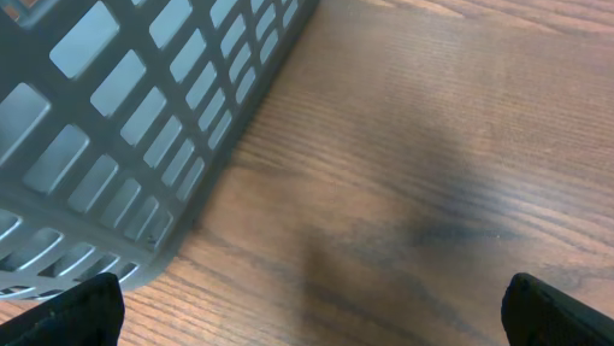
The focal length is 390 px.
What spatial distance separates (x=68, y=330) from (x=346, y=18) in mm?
322

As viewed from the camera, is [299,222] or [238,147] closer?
[299,222]

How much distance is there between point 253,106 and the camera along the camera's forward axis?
294mm

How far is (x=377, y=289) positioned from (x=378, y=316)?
0.049ft

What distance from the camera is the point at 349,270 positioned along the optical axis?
245mm

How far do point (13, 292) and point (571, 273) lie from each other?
284 mm

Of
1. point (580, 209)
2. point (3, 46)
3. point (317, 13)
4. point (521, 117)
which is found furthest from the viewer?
point (317, 13)

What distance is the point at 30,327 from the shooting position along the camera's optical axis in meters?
0.069

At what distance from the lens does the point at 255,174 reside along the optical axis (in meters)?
0.283

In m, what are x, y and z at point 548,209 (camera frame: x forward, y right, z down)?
(0.245, 0.152, 0.023)

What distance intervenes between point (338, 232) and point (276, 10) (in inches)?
5.93

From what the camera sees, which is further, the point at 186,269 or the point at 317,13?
the point at 317,13

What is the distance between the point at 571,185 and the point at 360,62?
174 millimetres

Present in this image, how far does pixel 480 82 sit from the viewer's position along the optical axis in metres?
0.293

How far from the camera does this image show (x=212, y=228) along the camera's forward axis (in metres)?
0.268

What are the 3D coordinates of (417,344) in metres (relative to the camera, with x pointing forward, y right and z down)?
(0.222, 0.062, 0.096)

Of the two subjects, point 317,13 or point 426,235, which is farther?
point 317,13

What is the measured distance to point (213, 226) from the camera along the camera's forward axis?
0.269m

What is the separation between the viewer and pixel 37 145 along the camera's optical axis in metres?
0.124

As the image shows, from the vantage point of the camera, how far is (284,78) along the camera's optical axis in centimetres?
31.8

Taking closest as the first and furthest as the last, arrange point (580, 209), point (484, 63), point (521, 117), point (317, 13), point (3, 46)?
point (3, 46), point (580, 209), point (521, 117), point (484, 63), point (317, 13)

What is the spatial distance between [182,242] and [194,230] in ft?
0.036

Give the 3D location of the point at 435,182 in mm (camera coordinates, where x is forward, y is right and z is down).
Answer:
(263, 86, 6)
